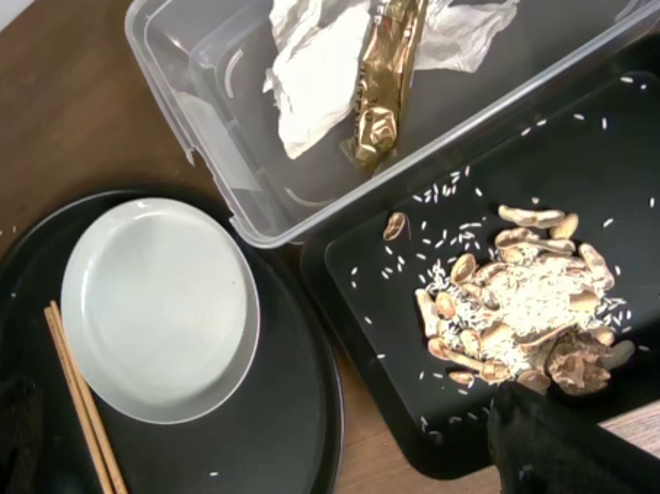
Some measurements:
Input: In this image, how far are the gripper's fingertips from the black rectangular tray located at column 627, row 137?
Output: approx. 33.5cm
